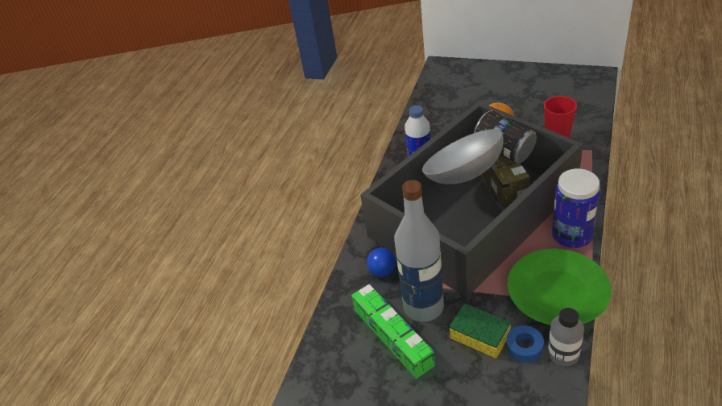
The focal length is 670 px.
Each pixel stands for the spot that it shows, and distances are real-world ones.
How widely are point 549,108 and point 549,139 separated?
0.139 m

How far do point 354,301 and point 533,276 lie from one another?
339 millimetres

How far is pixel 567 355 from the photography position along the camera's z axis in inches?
43.62

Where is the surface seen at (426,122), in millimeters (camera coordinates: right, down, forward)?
(146, -178, 1490)

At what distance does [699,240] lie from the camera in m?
2.131

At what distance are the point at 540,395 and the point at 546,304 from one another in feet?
0.608

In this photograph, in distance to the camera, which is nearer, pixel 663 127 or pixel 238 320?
pixel 238 320

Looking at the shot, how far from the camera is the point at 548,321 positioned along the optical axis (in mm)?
1174

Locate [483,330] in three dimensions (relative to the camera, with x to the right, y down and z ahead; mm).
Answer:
(210, 220, 1158)

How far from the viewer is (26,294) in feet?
7.644

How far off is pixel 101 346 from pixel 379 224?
123.4cm

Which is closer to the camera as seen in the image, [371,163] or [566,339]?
[566,339]

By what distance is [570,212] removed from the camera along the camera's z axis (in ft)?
4.082

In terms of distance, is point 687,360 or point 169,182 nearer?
point 687,360

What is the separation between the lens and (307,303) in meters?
2.145

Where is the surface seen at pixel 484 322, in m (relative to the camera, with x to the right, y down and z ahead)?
(0.215, 0.208, 1.170)

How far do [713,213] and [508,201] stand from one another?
1.181 meters

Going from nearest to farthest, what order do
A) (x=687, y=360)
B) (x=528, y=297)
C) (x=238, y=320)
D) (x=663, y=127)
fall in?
(x=528, y=297) < (x=687, y=360) < (x=238, y=320) < (x=663, y=127)

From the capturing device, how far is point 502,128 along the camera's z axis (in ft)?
4.488

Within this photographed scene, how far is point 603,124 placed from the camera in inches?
62.08

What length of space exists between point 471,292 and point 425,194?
0.946 feet

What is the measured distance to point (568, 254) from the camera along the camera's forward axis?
50.23 inches

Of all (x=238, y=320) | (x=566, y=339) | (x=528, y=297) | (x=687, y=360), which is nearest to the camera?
(x=566, y=339)
